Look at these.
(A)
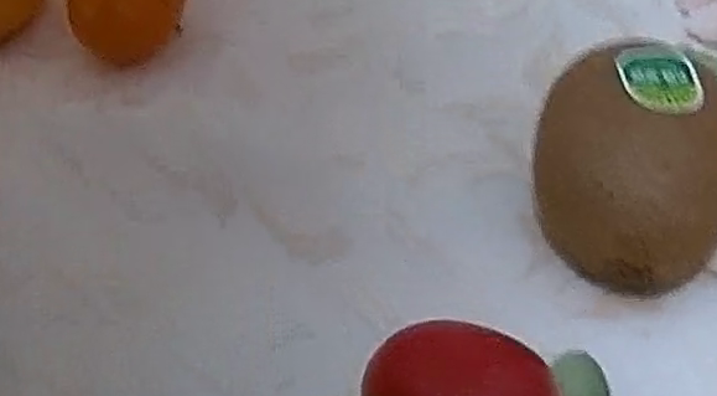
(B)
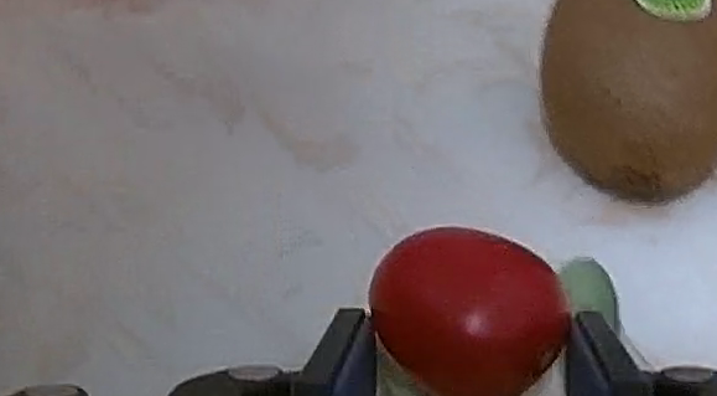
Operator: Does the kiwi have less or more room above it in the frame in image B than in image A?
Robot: Less
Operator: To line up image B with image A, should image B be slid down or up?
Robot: Down
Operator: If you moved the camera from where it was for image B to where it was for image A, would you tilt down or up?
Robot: Up
